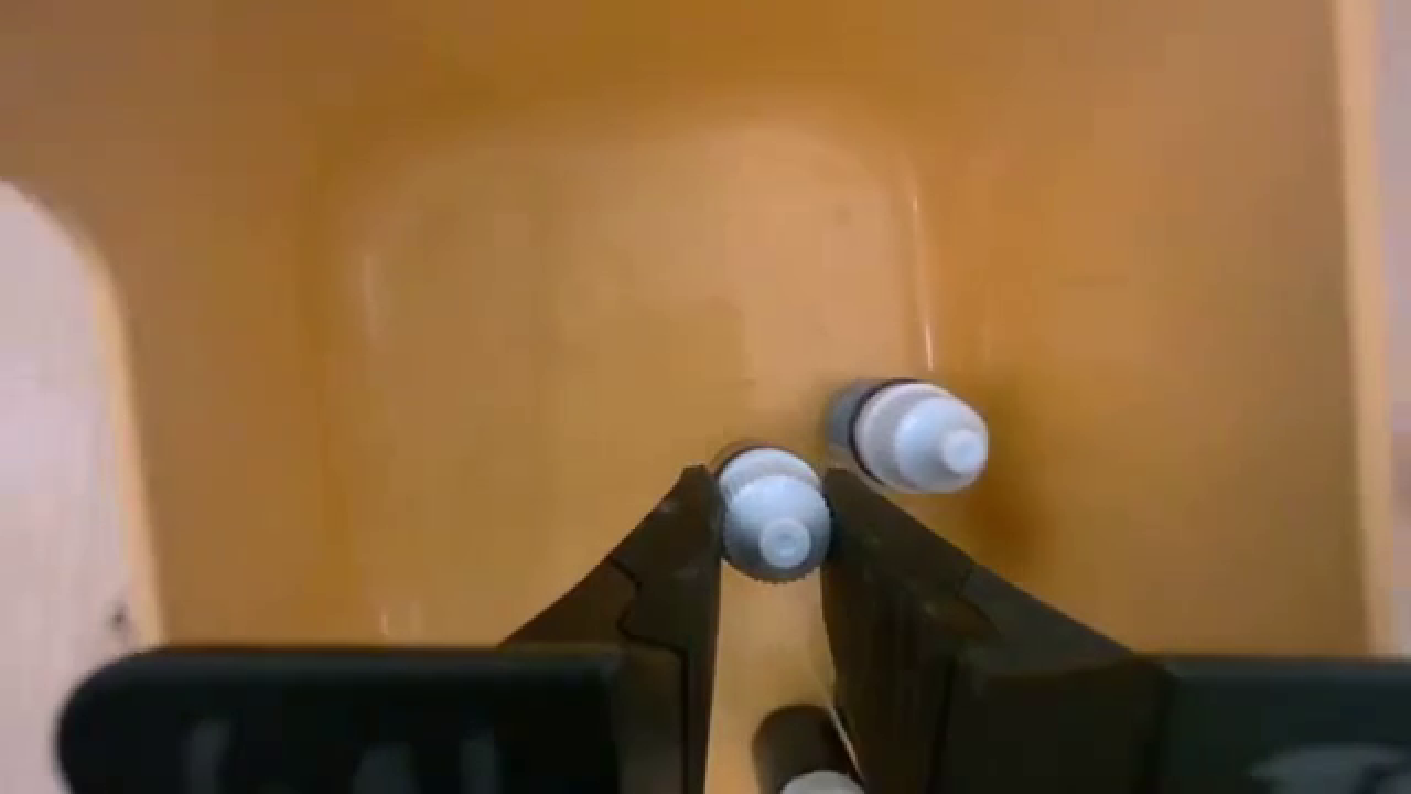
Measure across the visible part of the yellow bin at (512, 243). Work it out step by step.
Actual size ≈ 14.4 cm
Edge pixels: (100, 326), (1379, 326)
Size in the image = 1379 - 100 = 1279 px
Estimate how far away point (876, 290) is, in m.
0.14
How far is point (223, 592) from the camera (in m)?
0.10
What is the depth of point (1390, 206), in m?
0.15
